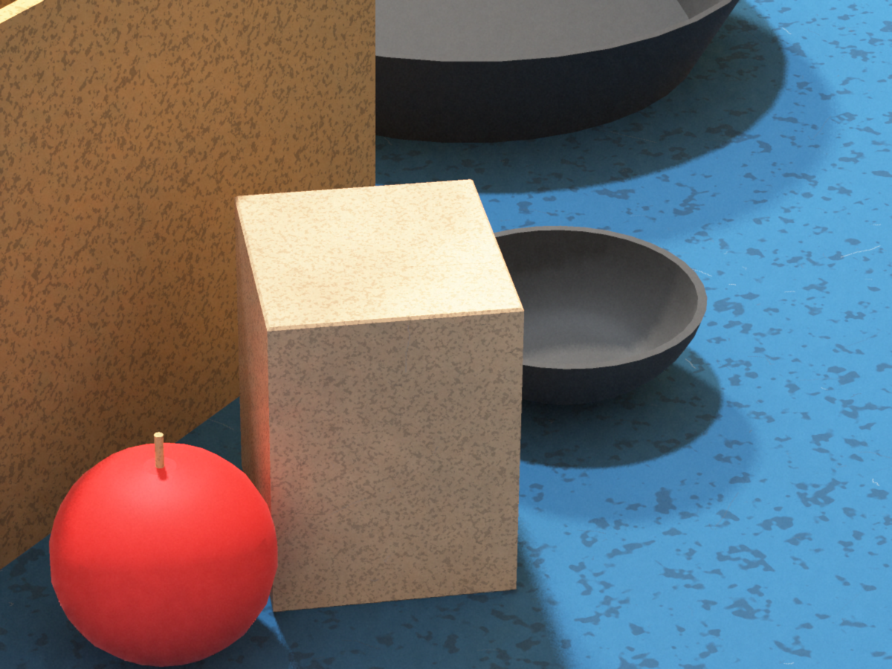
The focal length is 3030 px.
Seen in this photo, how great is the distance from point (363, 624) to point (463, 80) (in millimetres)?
291

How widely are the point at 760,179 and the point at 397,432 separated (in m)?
0.304

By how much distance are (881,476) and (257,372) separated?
20.7cm

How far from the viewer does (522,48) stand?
47.12 inches

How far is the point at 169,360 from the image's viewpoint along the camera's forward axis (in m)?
0.936

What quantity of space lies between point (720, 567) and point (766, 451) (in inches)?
2.63

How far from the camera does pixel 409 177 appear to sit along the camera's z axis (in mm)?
1110

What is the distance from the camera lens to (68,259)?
875mm

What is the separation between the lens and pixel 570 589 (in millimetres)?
886

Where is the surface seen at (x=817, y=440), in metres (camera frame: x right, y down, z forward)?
(0.118, 0.034, 0.958)

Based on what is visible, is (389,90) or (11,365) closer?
(11,365)

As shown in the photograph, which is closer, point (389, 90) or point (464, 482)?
point (464, 482)

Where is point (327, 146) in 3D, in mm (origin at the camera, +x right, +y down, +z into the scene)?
(-38, -61, 978)

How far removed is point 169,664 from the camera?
2.757 ft

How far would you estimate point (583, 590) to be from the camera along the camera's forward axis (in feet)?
2.907

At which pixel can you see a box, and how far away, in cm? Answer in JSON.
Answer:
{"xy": [380, 392], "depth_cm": 84.2}

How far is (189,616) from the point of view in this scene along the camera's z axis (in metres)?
0.822

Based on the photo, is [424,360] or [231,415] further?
[231,415]
